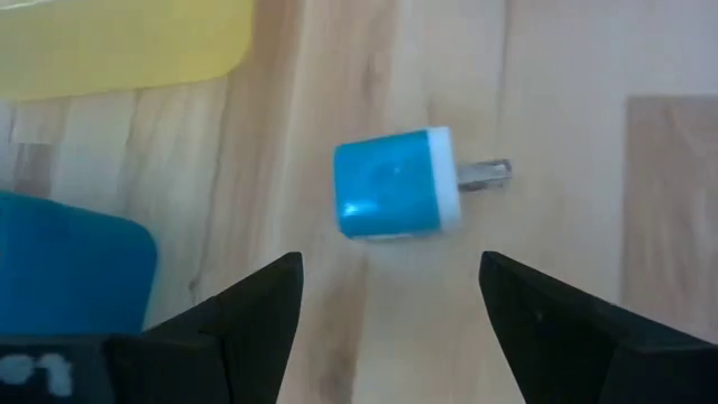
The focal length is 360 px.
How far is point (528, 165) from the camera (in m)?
0.140
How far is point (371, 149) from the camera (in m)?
0.124
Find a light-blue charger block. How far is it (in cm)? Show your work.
Pixel: (395, 170)
Opposite edges: (336, 191), (456, 177)
Size in the image = sqrt((456 - 336)**2 + (191 - 177)**2) = 121 px
Real size ~ 4.0 cm
Distance from the camera = focal length * real size / size in the image = 360 * 4.0 / 121 = 11.9 cm
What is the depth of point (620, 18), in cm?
14.0
